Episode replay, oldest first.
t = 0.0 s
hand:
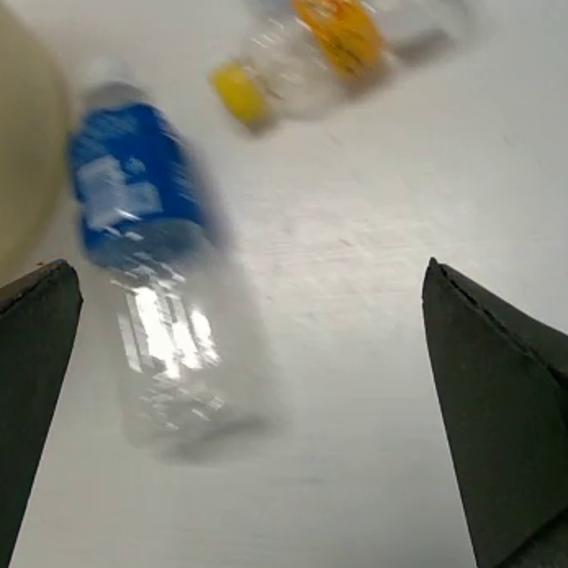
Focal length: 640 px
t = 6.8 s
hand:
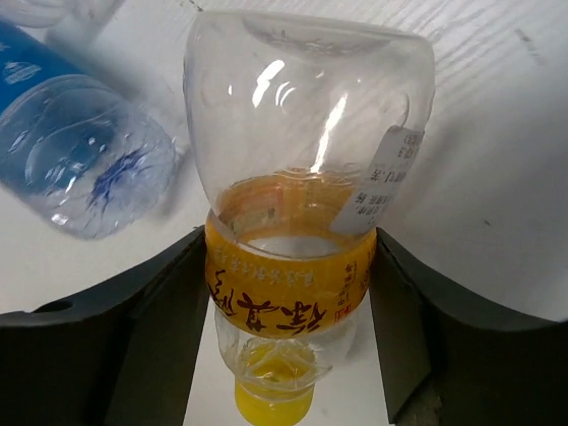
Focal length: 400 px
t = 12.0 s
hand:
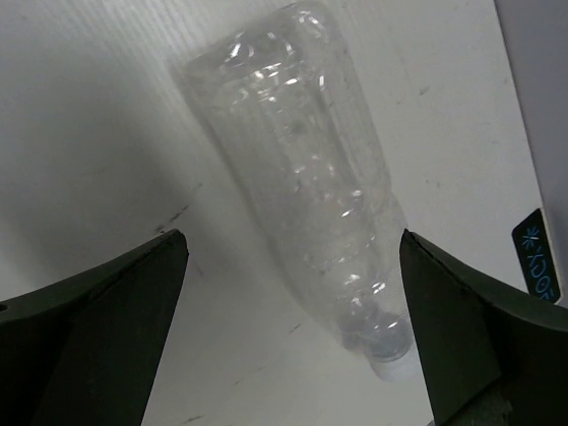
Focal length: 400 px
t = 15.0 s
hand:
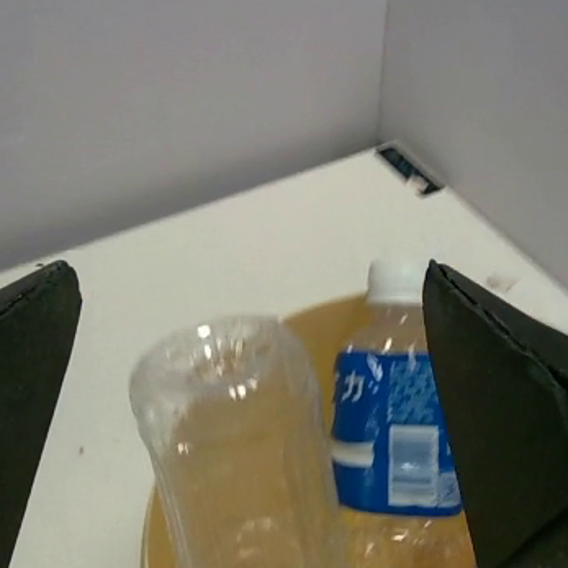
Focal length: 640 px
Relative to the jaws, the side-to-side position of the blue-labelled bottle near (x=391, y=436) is 2.2 inches to the right.
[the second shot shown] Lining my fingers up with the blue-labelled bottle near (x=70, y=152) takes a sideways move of 3.5 inches to the left.
